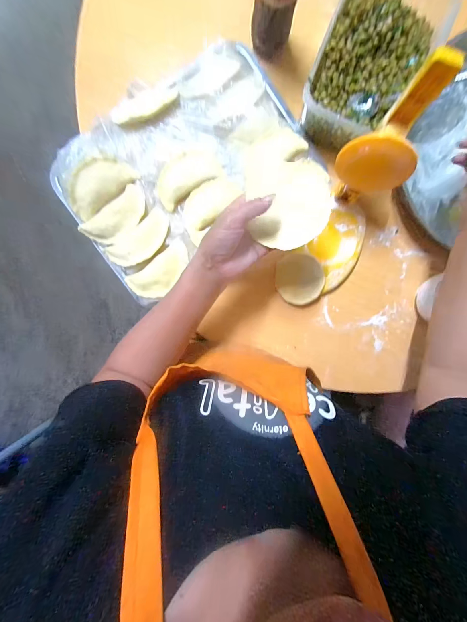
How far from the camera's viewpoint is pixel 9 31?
1.140m

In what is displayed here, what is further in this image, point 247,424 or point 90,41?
point 90,41

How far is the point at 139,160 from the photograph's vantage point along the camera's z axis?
408mm

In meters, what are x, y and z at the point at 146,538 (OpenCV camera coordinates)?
(-0.053, 0.140, 0.161)

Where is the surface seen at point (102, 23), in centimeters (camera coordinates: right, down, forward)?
(-21.5, -47.5, 43.2)

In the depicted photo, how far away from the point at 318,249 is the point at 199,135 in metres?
0.270

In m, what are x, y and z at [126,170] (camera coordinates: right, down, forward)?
(-0.165, -0.217, 0.404)

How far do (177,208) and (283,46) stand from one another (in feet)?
1.086

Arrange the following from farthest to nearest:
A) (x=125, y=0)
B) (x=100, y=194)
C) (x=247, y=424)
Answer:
(x=125, y=0)
(x=100, y=194)
(x=247, y=424)

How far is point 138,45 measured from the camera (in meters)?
0.456

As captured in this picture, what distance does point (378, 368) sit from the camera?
1.599ft

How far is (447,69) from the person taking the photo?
267 mm

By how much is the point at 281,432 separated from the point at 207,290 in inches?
7.17

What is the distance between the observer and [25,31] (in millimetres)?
1157

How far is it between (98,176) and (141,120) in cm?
10.8

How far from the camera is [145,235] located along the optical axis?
409mm

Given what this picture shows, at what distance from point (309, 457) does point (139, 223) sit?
0.385 metres

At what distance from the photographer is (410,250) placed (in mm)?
470

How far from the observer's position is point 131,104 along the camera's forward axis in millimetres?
417

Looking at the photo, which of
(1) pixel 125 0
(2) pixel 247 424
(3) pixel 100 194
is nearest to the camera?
(2) pixel 247 424

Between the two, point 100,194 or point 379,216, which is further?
point 379,216

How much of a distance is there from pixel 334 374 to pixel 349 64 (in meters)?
0.500
